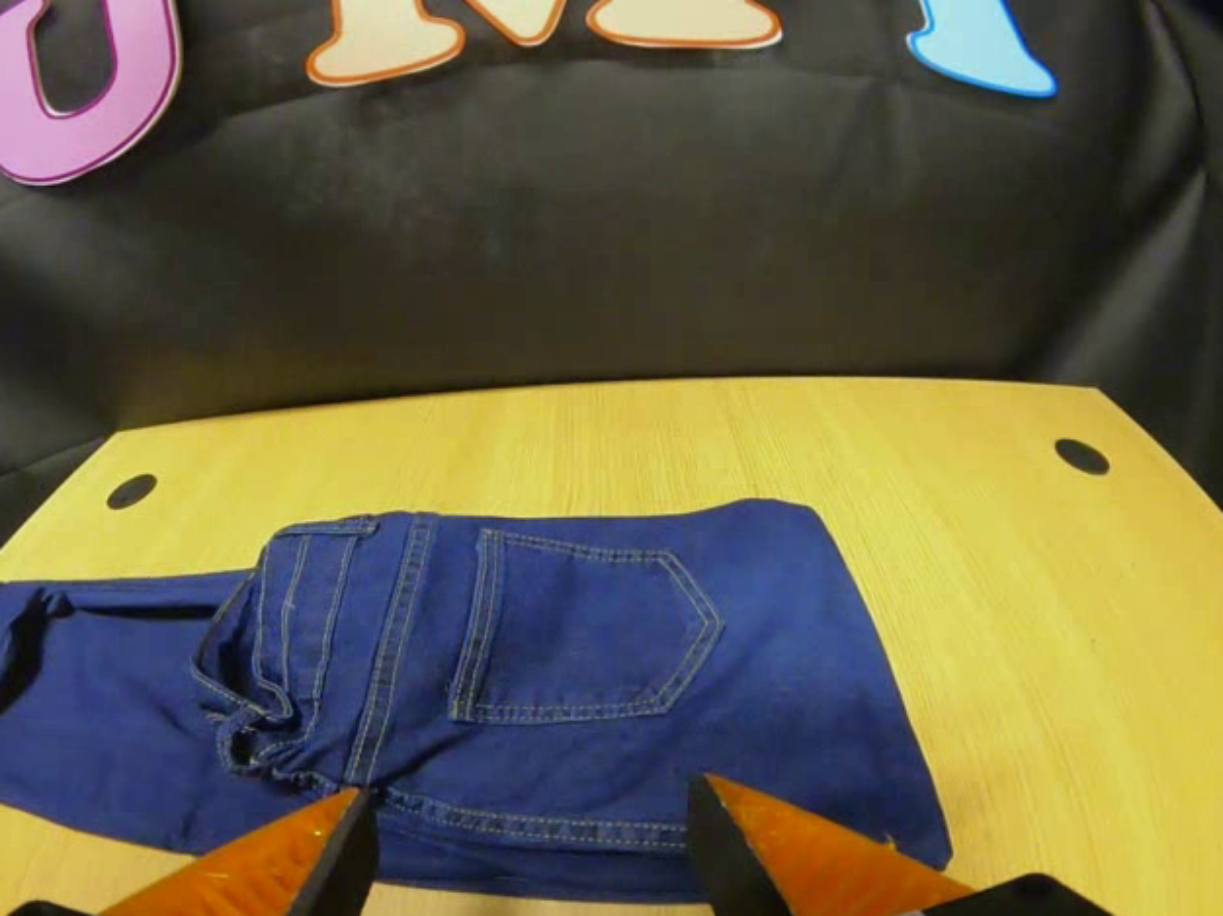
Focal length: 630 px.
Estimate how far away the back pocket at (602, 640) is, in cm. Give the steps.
Real size ≈ 11.7 cm
Opposite edges: (470, 624), (706, 654)
Size in the image = √((706 − 470)² + (654 − 624)²) = 238 px
Distance = focal length × real size / size in the image = 630 × 11.7 / 238 = 31.0 cm
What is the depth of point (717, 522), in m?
0.36
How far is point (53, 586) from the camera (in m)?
0.39
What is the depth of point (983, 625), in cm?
29.5
